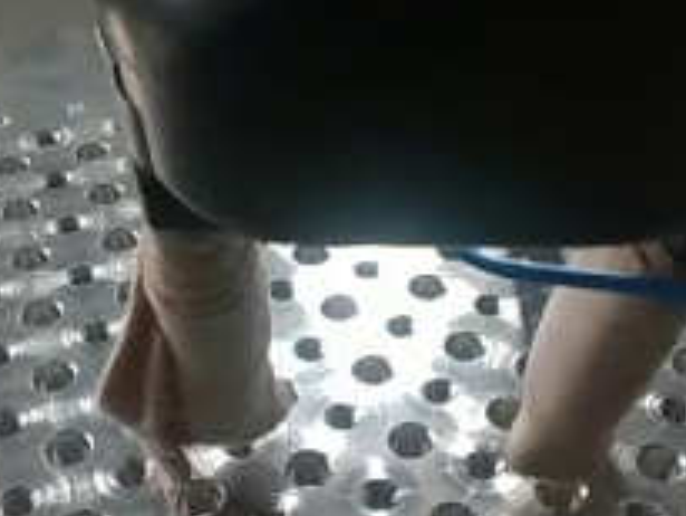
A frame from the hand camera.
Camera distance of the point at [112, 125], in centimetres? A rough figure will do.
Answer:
27
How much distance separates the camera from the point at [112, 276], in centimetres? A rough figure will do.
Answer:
22
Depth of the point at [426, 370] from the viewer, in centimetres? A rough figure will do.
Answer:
20
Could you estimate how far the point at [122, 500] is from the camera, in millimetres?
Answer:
174
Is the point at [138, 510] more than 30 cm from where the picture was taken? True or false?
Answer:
false
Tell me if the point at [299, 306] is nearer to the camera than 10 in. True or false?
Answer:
true
